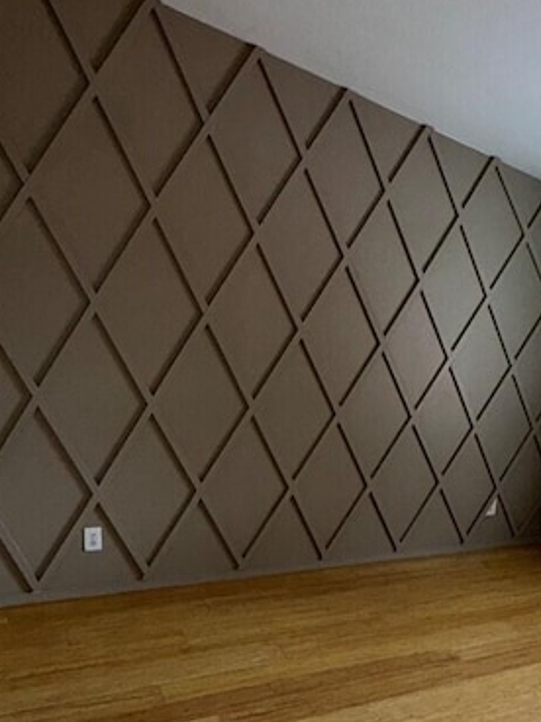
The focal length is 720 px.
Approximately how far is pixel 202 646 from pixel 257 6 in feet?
8.13

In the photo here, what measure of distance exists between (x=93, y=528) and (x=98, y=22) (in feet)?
6.65

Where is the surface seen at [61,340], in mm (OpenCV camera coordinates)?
(-826, -43, 3147)

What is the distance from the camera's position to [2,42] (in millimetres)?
3019

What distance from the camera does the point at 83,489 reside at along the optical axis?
10.6 ft

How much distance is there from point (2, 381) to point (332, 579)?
1787mm

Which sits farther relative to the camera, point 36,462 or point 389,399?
point 389,399

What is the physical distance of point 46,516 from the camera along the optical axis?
3193 millimetres

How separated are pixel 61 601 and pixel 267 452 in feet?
3.75

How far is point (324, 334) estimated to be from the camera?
11.6 ft

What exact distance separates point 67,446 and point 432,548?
209cm

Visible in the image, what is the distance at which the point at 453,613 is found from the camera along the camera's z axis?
3.25 metres

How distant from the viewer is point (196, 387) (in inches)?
132

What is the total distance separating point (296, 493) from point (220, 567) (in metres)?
0.53

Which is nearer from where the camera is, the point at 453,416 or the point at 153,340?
the point at 153,340

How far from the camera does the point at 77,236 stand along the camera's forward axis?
3138 mm

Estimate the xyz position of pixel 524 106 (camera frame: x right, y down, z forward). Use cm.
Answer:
(106, -101, 304)

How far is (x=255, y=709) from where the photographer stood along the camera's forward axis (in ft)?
7.96

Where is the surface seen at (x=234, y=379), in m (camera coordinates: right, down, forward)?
(-0.15, 0.12, 3.41)

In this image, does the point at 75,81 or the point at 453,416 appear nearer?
the point at 75,81

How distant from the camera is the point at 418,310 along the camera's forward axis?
3730 mm
